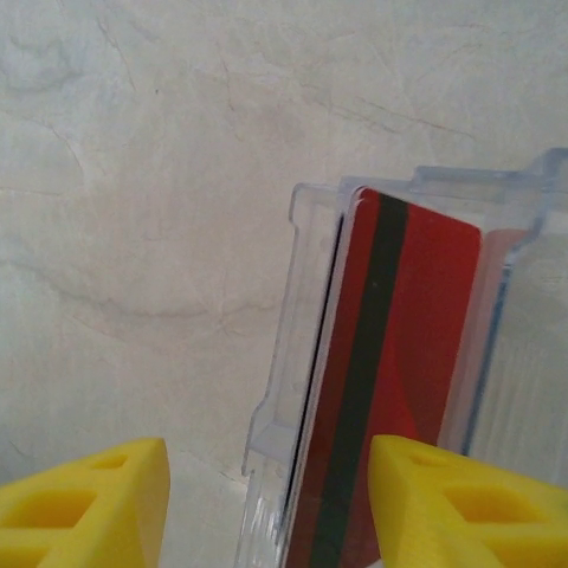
Q: Determine the displacement, expressed in the gripper frame, that brings the fingertips to the red credit card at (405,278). [m] Answer in JSON. Count right and up and forward as positive.
A: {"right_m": 0.032, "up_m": 0.026, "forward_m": 0.029}
Q: Depth reading at the case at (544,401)? [m] Answer in JSON.
A: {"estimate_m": 0.157}
Q: Could you work out how far sideways the hand has to go to line up with the case? [m] Answer in JSON. Positive means right.
A: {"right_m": 0.096}
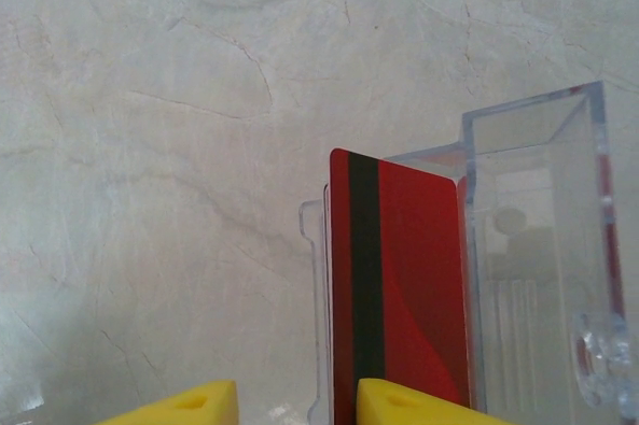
Q: Determine the displacement, expressed in the gripper frame, that brings the fingertips to the red credit card. [m] Answer in JSON. Positive means right and up and forward.
A: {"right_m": 0.025, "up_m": 0.024, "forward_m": 0.024}
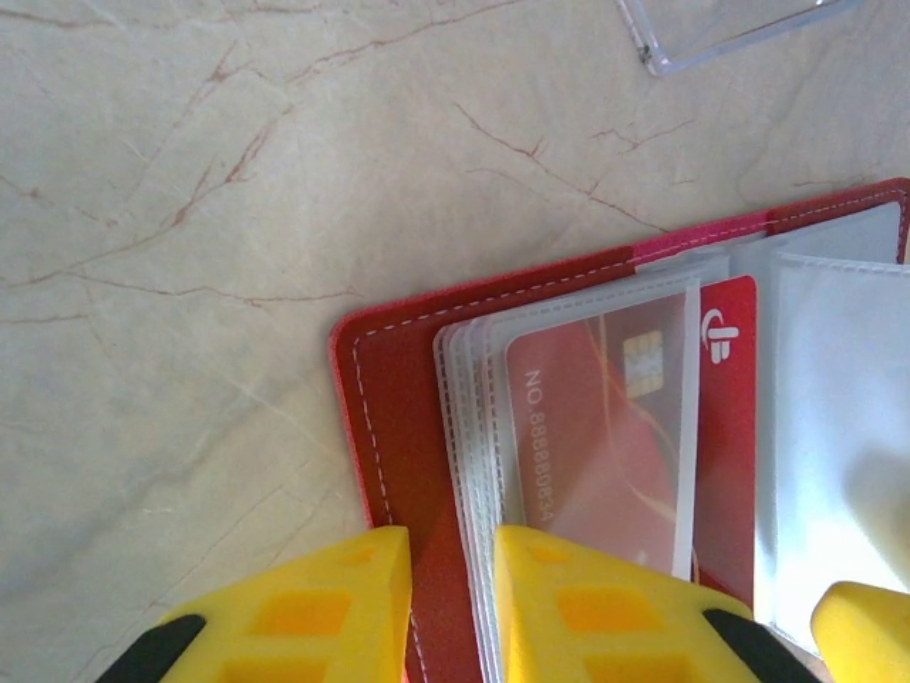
Q: Determine the displacement, expressed in the gripper frame, that brings the fingertips to the wallet. [m] Answer in JSON. Use signs: + is right and up and forward.
A: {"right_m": -0.011, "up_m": 0.034, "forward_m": 0.009}
